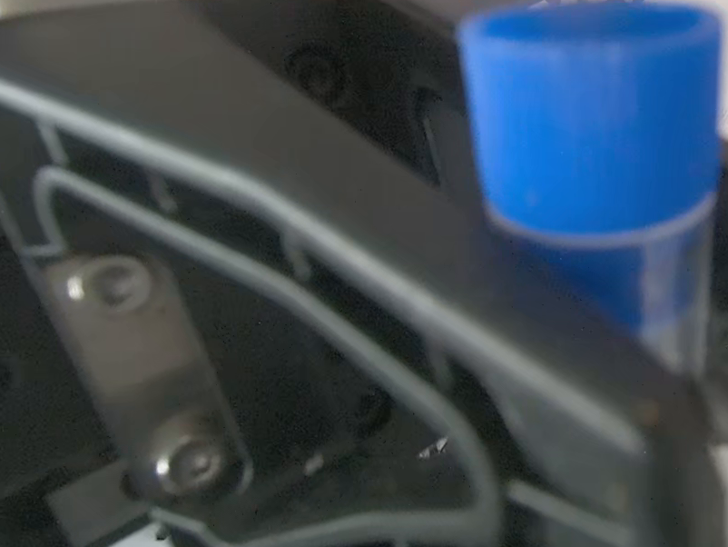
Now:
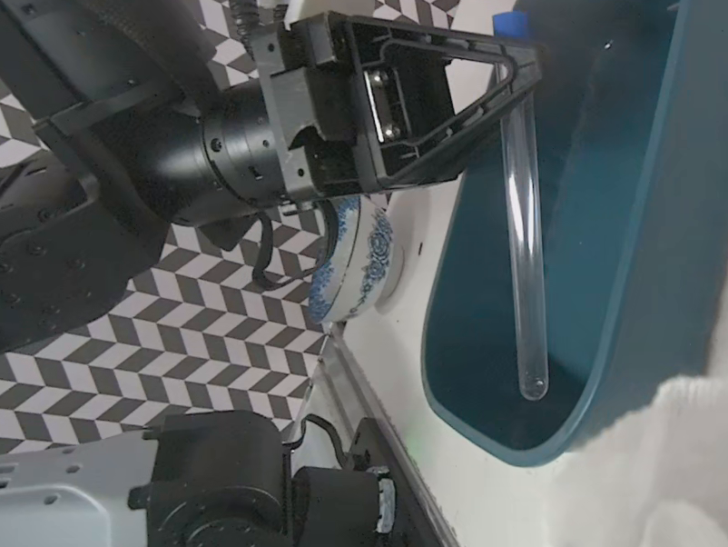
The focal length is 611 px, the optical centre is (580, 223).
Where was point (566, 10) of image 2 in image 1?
out of view
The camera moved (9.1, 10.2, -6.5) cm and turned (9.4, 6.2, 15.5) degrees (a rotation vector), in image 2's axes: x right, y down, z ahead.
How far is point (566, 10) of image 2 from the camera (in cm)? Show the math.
Same point in image 1: out of view, so can't triangulate
Depth ≈ 35.7 cm
